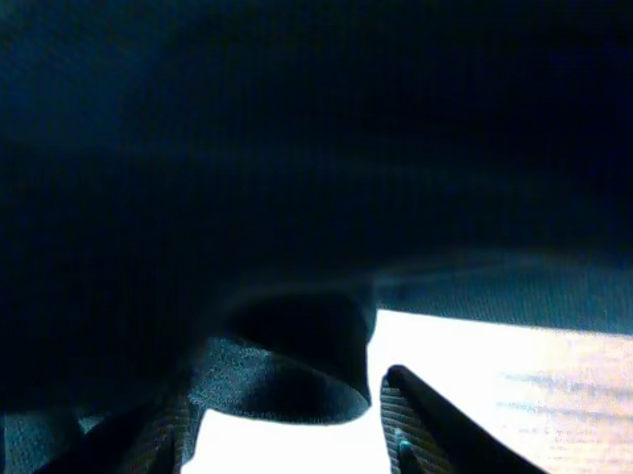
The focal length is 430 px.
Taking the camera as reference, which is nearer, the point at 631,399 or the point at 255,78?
the point at 255,78

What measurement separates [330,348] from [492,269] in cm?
4.8

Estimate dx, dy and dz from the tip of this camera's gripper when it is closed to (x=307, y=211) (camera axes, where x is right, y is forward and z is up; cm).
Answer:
(0.6, 1.7, 4.1)

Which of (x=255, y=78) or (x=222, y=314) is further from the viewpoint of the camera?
(x=222, y=314)

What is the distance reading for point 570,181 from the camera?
0.354 feet

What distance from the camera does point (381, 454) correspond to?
15.8 centimetres

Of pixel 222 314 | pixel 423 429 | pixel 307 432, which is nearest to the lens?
pixel 423 429

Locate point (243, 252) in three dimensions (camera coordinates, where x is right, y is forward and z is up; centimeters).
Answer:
(-2.0, 11.5, -0.4)

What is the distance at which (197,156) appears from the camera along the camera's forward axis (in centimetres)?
10.7

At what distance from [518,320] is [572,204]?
1.36 inches

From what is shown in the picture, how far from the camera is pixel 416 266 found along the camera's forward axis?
0.116 meters

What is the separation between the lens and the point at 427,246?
11.3cm

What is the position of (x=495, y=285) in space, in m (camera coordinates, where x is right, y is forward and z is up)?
(0.047, 0.118, -0.013)

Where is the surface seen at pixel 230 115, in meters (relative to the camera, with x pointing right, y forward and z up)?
(-0.021, 0.104, 0.030)

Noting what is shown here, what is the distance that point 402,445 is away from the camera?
0.265 ft

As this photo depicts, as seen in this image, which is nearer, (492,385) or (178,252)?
(178,252)

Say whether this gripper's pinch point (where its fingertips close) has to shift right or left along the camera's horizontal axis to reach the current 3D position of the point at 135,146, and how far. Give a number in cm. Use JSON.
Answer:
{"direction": "left", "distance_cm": 3.8}

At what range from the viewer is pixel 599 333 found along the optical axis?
12.4 centimetres

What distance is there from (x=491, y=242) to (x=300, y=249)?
4.9 cm

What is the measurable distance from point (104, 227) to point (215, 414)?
8.0cm

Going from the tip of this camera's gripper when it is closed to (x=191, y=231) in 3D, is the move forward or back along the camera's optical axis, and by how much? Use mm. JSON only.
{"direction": "forward", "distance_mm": 18}

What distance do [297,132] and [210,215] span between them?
0.031 meters

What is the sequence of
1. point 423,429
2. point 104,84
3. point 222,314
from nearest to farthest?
1. point 423,429
2. point 104,84
3. point 222,314

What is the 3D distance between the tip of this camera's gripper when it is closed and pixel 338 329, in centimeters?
3.0

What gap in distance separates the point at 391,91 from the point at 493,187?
0.035 meters

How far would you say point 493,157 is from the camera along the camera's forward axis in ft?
0.349

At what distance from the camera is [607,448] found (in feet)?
0.494
